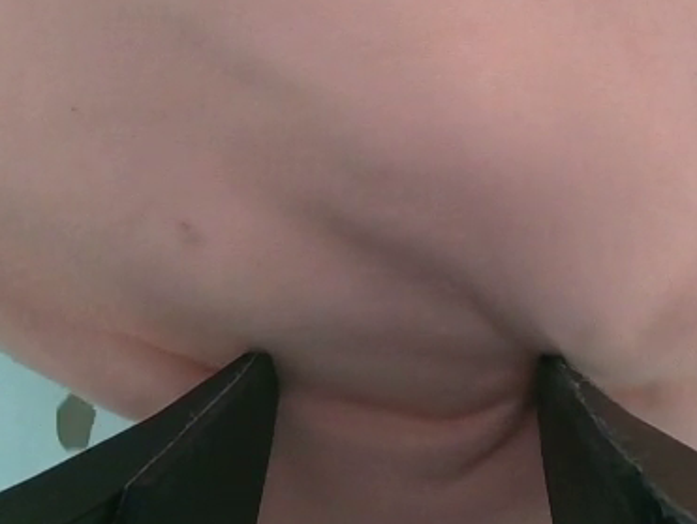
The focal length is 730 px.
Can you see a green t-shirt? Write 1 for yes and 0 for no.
0
What depth would a depth sensor at the camera report for the salmon-pink t-shirt at (x=433, y=76)? Use mm. Roughly is fine. Write numbers in words.
One hundred thirty-six millimetres
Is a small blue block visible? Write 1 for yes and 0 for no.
0
